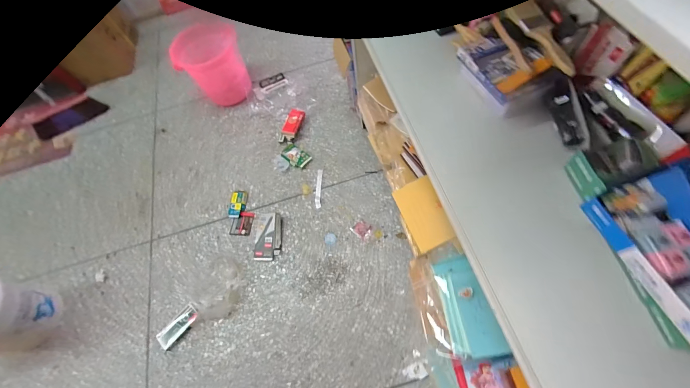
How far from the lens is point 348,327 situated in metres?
1.056

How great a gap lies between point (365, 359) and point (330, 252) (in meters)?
0.397

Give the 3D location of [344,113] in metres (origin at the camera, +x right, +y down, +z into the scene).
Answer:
(-0.003, -0.403, 1.474)

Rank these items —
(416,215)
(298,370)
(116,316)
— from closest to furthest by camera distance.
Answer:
(416,215) < (298,370) < (116,316)

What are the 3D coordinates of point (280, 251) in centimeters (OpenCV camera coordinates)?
(-26.3, 23.4, 120.8)

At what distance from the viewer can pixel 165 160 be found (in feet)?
4.699

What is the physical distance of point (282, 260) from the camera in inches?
46.97

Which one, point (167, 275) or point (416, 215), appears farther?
point (167, 275)

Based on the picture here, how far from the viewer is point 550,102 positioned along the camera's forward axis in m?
0.618

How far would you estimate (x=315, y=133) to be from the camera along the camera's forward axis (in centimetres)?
144.0

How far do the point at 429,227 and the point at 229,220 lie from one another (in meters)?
0.899

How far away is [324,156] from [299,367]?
2.795ft

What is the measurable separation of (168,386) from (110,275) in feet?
1.678

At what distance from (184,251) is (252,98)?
0.813 metres

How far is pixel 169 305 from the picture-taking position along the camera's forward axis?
116.5cm

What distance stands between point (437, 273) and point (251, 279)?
76.8 cm

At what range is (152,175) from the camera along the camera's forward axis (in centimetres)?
140.9

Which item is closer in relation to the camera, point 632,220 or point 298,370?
point 632,220

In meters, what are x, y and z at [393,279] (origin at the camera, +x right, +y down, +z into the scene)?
(0.183, 0.320, 1.114)

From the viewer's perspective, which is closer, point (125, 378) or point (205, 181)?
point (125, 378)

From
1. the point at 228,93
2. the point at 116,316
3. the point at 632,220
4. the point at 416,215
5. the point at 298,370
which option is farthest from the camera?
the point at 228,93

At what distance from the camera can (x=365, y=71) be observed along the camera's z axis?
1.075m

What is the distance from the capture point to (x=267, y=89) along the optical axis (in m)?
1.530
